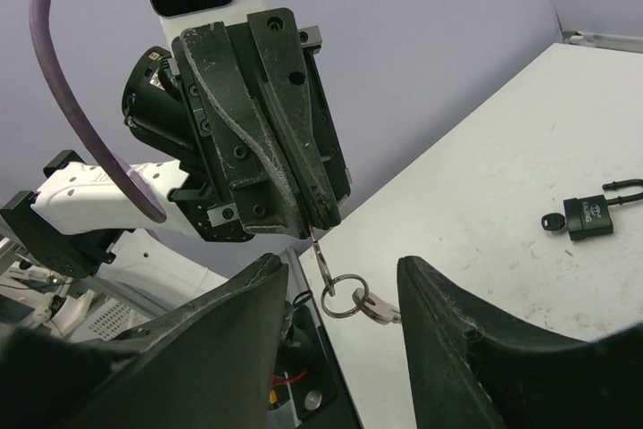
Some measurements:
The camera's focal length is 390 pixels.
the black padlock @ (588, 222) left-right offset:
right: 30.2cm
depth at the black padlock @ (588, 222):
47.7cm
